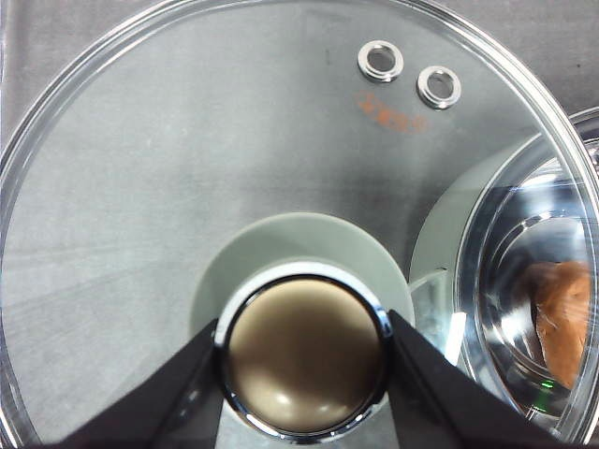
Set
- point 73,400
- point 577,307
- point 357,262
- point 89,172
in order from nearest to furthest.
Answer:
point 357,262 < point 577,307 < point 73,400 < point 89,172

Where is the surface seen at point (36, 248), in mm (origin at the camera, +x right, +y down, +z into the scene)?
(-266, 24, 413)

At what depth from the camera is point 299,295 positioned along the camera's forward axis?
0.103 metres

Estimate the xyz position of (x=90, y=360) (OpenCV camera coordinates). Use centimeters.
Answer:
(-20.5, 12.7, 39.5)

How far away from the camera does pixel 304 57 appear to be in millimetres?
424

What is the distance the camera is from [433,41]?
41.8cm

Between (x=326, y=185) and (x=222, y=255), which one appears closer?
(x=222, y=255)

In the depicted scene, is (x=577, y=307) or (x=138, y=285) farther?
(x=138, y=285)

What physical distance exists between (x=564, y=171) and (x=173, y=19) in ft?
0.504

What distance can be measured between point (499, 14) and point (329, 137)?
0.205 m

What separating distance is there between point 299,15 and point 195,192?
0.678 feet

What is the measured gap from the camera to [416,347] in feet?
0.336

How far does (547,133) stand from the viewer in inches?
6.26

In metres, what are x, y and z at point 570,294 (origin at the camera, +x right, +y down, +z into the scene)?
(0.172, 0.047, 0.284)

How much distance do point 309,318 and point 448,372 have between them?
3.3 centimetres

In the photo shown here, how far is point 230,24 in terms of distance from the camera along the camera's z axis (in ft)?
1.423

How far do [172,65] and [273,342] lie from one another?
1.316 feet

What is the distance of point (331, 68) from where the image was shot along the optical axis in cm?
42.1

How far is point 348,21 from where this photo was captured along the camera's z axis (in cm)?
42.7

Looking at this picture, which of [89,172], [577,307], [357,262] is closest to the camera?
[357,262]

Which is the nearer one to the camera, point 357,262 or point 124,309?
point 357,262

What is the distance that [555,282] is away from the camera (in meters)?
0.305

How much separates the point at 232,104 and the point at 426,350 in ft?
1.212
